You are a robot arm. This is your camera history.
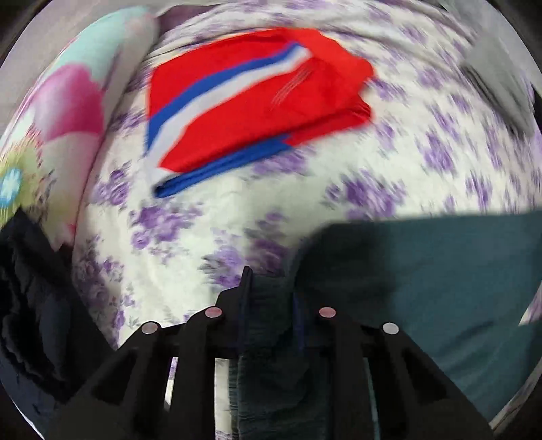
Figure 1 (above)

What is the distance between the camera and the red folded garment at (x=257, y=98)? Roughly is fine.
16 cm
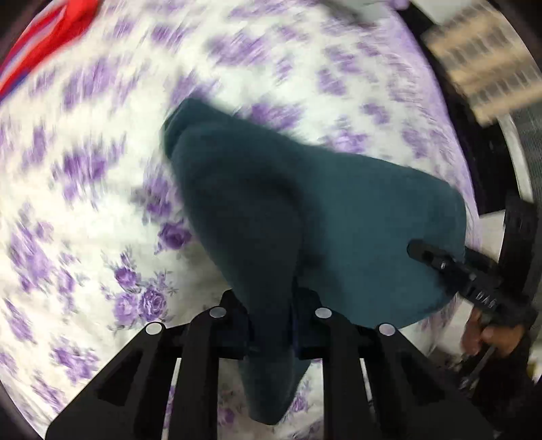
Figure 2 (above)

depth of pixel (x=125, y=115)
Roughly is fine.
12 cm
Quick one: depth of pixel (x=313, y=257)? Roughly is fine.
15 cm
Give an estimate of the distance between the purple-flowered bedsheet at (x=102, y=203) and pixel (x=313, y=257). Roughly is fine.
16 cm
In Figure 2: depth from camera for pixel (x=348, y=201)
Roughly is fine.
16 cm
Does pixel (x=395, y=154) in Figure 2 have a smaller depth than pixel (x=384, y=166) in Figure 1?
no
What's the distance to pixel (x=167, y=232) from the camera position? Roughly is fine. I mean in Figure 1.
14 cm
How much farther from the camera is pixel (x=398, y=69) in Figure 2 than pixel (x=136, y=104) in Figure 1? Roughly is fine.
9 cm
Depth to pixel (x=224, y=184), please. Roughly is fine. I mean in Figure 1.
15 cm
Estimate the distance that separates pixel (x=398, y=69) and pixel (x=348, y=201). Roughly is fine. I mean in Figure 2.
38 cm
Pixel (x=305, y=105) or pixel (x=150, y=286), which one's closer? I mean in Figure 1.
pixel (x=150, y=286)
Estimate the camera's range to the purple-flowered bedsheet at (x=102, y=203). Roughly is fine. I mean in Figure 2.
11 cm
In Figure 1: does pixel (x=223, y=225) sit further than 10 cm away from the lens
yes
